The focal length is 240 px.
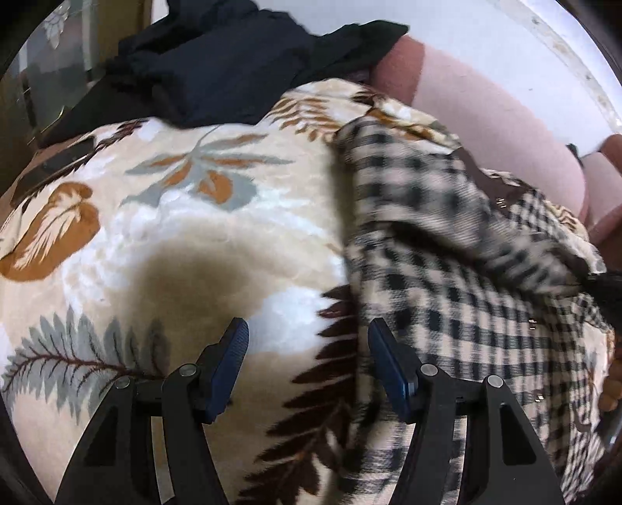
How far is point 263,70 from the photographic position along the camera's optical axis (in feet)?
0.76

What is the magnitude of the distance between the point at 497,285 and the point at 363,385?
17.5 centimetres

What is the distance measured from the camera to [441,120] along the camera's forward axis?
0.37 m

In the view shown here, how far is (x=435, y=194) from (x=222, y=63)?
280 mm

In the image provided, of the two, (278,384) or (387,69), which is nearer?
(278,384)

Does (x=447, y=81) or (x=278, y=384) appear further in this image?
(x=447, y=81)

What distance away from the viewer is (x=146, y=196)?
0.516 ft

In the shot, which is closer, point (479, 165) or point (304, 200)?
point (304, 200)

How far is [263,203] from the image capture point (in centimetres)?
16.8

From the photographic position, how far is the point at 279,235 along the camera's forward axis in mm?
153

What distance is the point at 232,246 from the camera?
5.07 inches

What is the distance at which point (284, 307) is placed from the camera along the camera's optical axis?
13.0cm

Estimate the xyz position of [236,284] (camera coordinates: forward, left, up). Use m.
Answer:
(0.123, 0.038, -0.013)

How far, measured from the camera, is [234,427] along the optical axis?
0.299ft

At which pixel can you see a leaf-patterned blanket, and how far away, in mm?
[163, 241], 121 mm

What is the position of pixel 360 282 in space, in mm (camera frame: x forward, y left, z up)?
(148, -32, -15)

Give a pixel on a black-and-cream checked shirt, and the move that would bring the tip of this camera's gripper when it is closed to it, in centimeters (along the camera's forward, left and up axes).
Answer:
[459, 295], offset (2.5, -11.6, 0.7)

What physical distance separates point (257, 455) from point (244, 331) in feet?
0.21

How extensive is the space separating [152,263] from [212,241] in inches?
1.56
